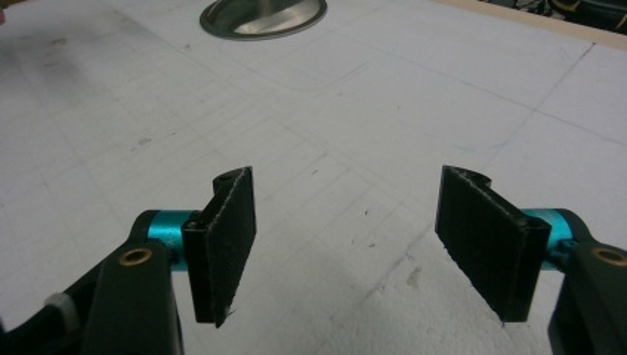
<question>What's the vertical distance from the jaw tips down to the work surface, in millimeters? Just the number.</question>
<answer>57</answer>
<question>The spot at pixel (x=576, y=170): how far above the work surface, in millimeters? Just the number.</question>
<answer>0</answer>
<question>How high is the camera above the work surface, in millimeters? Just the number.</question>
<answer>145</answer>
